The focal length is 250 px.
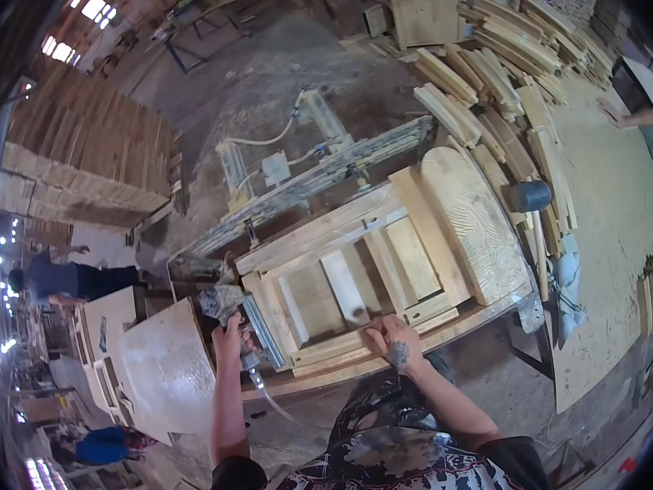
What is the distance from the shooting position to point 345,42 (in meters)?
1.663

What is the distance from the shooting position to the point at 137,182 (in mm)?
1490

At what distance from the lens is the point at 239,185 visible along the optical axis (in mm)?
758

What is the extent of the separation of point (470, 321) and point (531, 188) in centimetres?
33.1

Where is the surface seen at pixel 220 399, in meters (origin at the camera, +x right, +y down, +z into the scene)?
(-0.195, 0.288, 0.375)

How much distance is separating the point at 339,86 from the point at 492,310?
5.903 feet

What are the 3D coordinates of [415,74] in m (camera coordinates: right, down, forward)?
(0.288, -0.547, 0.635)

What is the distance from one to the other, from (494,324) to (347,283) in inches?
38.70

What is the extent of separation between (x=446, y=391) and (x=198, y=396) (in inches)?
28.22

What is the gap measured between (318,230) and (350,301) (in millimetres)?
204

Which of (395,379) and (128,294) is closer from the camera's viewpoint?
(395,379)

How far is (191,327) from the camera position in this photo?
0.671m

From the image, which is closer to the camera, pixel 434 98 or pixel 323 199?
pixel 434 98

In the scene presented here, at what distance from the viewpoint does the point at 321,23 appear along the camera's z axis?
5.825 ft

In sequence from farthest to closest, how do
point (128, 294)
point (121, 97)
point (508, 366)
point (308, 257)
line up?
point (121, 97) > point (508, 366) > point (128, 294) > point (308, 257)

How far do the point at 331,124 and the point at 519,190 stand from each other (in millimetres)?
548

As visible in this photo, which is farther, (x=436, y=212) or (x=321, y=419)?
(x=321, y=419)

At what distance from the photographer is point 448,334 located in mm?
498

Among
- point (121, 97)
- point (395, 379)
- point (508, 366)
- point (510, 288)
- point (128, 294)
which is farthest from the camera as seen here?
point (121, 97)

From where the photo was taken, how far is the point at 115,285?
66.93 inches

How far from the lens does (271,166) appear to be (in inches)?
27.68

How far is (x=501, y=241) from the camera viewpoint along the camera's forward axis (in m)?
0.483

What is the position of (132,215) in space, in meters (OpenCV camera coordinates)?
(-1.748, -0.273, 1.760)
